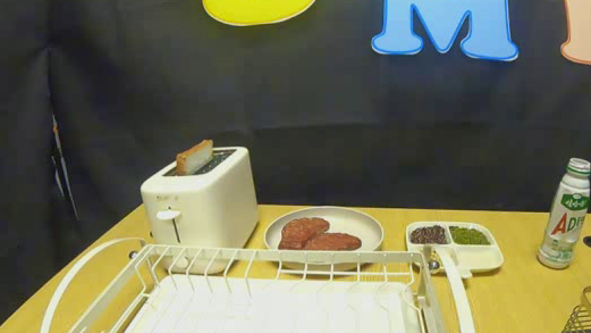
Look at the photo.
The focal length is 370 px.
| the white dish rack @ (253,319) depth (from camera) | 425mm |
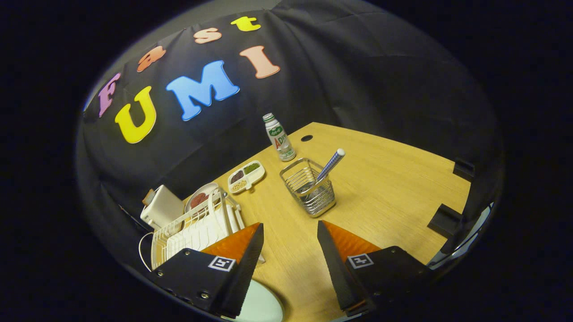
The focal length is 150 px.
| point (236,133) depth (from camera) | 766mm |
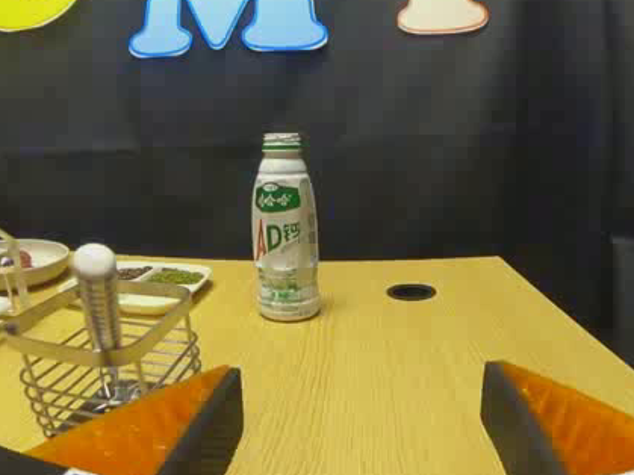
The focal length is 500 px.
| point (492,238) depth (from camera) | 841mm |
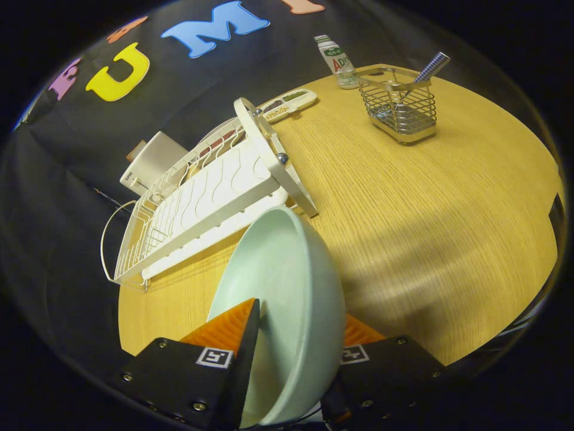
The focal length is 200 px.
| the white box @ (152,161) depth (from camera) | 394mm |
